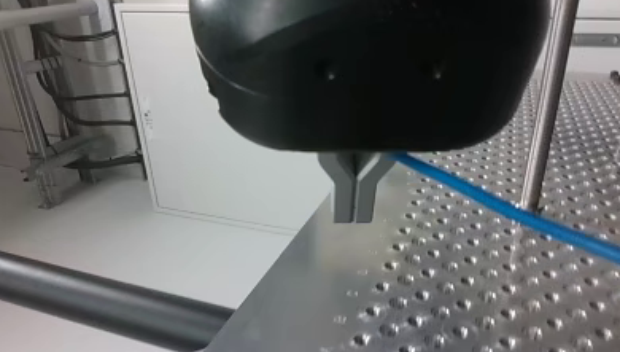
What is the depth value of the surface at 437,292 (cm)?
24.1 centimetres
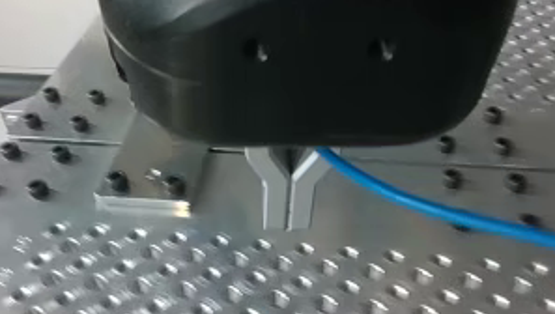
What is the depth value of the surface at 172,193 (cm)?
28.4 centimetres
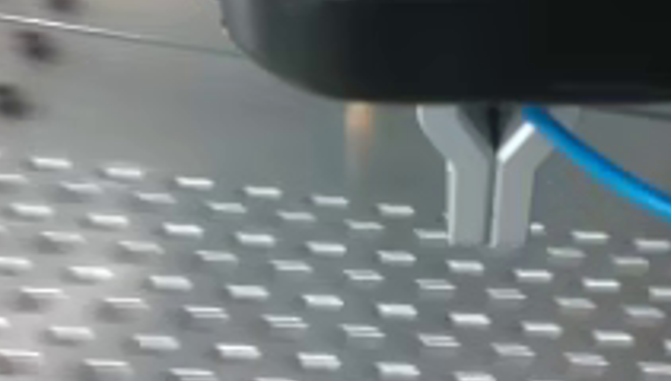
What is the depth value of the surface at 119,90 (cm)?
31.8 centimetres
